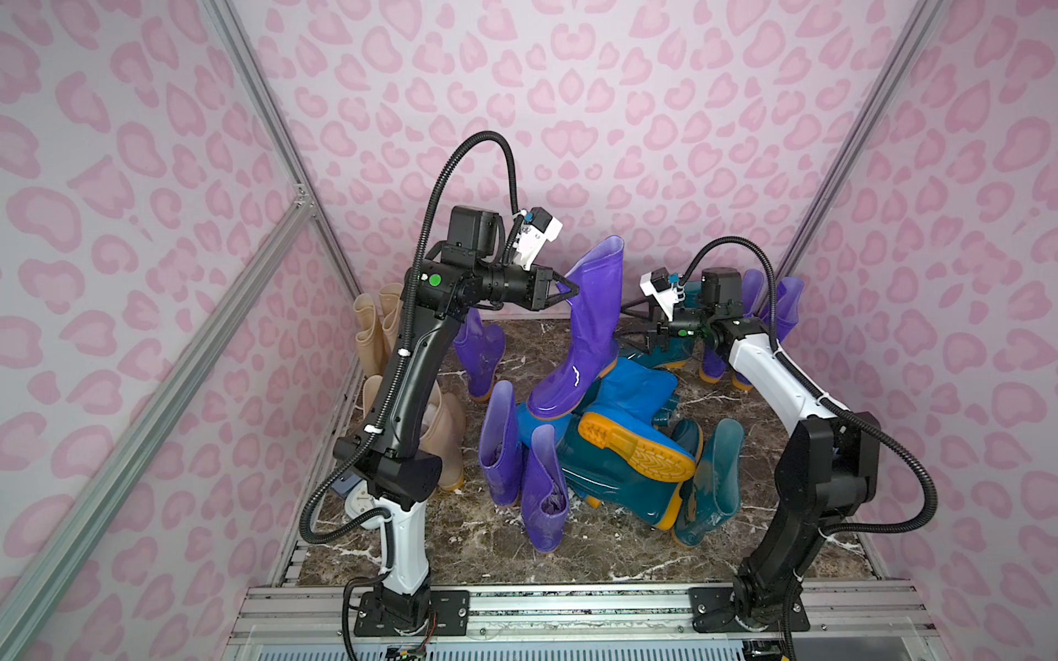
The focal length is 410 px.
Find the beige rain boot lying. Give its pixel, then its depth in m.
(372, 384), 0.767 m
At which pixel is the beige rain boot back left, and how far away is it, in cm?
(370, 337), 83.8 cm
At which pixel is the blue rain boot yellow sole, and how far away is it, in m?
(629, 396), 0.916 m
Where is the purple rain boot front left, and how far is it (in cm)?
(501, 455), 66.5 cm
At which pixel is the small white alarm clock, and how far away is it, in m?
(359, 498), 0.867 m
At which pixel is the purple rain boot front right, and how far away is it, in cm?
(543, 476), 65.0 cm
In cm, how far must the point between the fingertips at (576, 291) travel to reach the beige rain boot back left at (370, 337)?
44.4
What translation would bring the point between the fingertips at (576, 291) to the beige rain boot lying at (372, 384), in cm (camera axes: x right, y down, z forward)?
-37.3, 15.9, 9.1
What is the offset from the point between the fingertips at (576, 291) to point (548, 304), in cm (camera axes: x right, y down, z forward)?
-4.6, 2.5, -3.8
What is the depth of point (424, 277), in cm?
50.4
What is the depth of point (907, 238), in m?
0.786
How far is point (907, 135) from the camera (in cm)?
77.4
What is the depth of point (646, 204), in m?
1.002
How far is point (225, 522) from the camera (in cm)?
73.5
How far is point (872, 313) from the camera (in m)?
0.872
